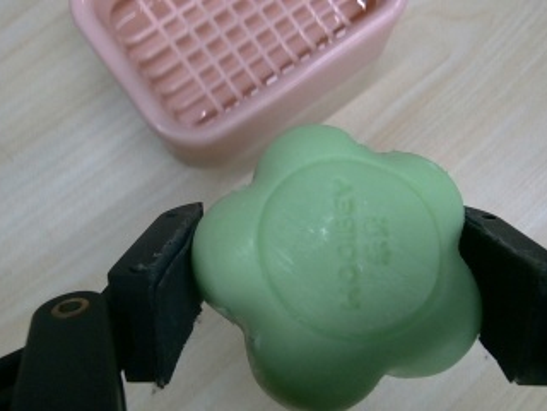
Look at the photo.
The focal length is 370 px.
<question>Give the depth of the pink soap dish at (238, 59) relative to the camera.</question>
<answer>16.0 cm</answer>
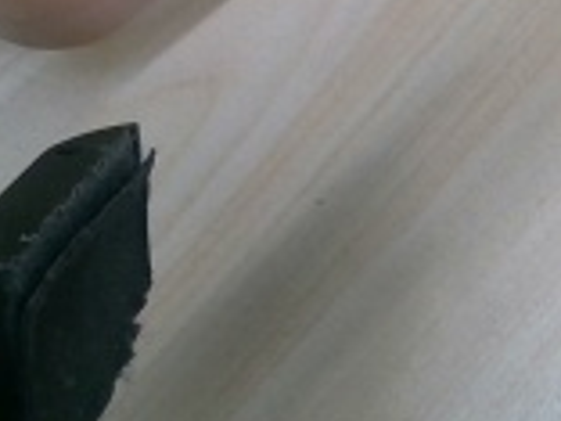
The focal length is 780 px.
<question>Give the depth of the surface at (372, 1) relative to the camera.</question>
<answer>16.1 cm</answer>
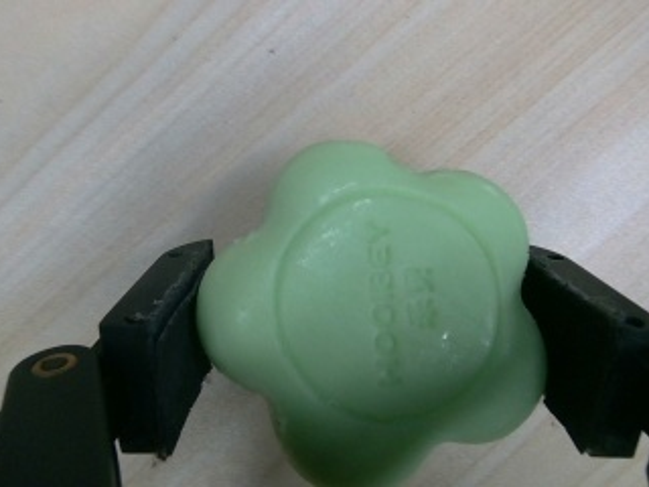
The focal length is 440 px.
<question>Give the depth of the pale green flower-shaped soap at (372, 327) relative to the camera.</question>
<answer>7.1 cm</answer>
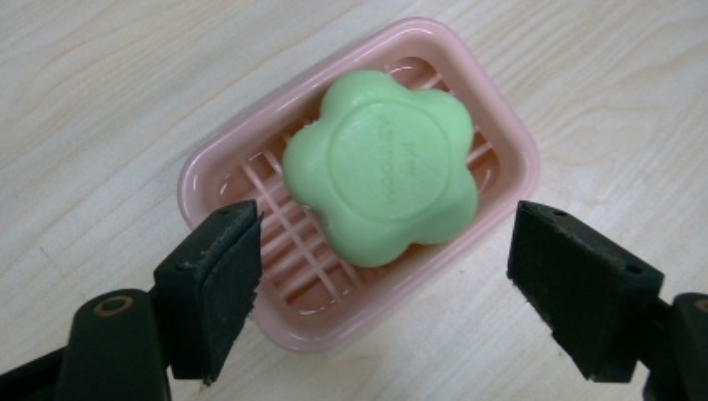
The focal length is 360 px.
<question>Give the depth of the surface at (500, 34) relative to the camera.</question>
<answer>17.6 cm</answer>
